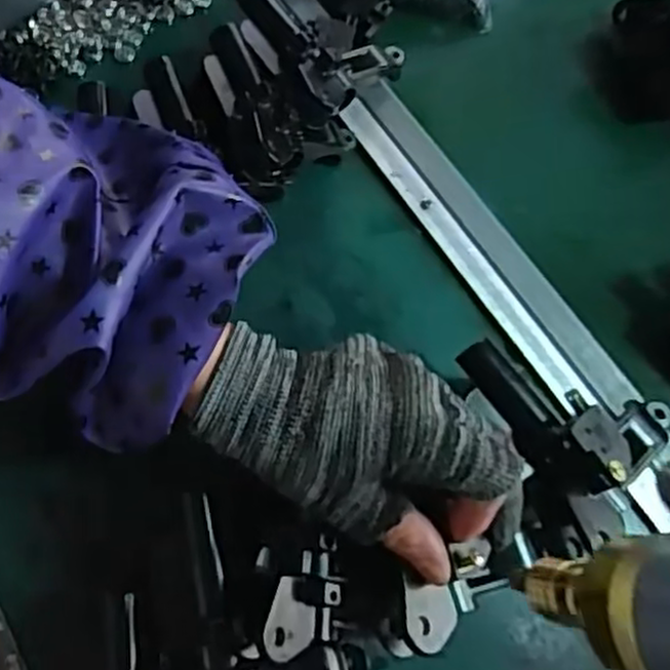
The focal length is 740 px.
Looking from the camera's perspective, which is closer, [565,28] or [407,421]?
[407,421]

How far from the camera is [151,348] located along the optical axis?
261 mm

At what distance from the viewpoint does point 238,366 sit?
0.28 m

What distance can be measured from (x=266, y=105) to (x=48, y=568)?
0.777ft

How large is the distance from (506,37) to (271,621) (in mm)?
368

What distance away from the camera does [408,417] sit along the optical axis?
0.28 meters

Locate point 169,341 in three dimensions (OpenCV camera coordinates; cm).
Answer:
(-5.9, 0.1, 26.0)

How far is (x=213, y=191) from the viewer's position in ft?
0.90

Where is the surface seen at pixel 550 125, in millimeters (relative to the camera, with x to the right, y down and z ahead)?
(132, -135, 484)

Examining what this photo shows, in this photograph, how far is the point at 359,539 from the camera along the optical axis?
0.975ft

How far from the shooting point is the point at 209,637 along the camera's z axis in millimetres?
302

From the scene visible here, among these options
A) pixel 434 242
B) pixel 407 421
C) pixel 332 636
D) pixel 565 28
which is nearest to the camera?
pixel 407 421

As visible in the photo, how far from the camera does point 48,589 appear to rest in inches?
12.63

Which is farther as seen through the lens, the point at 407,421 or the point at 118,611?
the point at 118,611

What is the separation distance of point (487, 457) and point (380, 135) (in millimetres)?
203

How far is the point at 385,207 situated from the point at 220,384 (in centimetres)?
16.9

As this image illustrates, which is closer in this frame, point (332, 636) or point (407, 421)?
point (407, 421)

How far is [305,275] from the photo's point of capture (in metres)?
0.39

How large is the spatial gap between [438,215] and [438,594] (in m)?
0.19

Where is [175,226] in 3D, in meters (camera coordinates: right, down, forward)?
(-0.060, -0.041, 0.269)

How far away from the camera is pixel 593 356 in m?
0.41

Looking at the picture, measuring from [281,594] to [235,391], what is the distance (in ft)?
0.26

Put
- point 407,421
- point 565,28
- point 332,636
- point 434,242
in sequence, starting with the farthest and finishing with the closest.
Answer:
point 565,28
point 434,242
point 332,636
point 407,421
